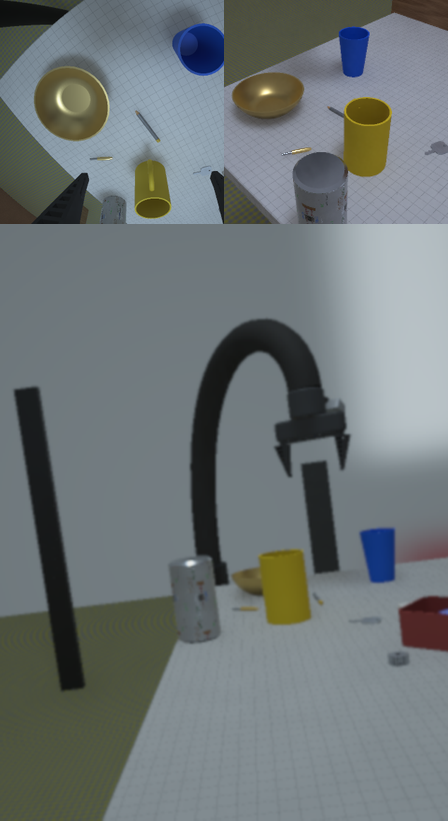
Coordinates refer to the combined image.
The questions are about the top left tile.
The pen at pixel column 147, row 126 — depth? 36 cm
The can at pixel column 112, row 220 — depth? 39 cm
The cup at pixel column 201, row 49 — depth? 27 cm
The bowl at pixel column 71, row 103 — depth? 36 cm
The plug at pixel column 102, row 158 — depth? 41 cm
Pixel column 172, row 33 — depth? 29 cm
